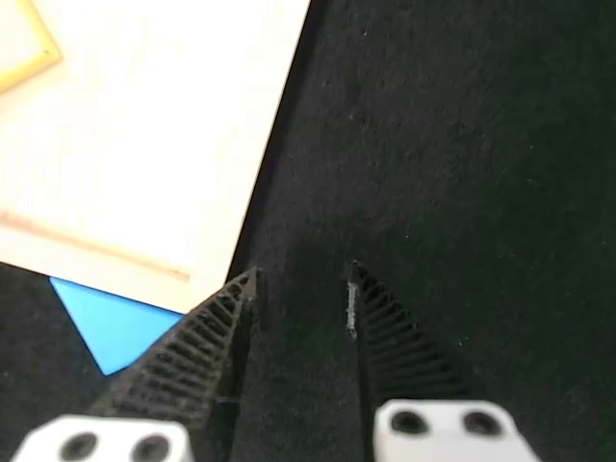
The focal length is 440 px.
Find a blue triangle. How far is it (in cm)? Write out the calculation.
Location: (115, 326)
Opposite edges: (97, 364), (116, 296)
Size in the image = √((116 - 97)² + (364 - 296)²) = 71 px
Actual size ≈ 2.3 cm
Distance from the camera = focal length · actual size / size in the image = 440 · 2.3 / 71 = 14.3 cm
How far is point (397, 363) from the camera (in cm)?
9.2
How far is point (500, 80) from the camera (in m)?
0.140
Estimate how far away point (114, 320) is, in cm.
13.7
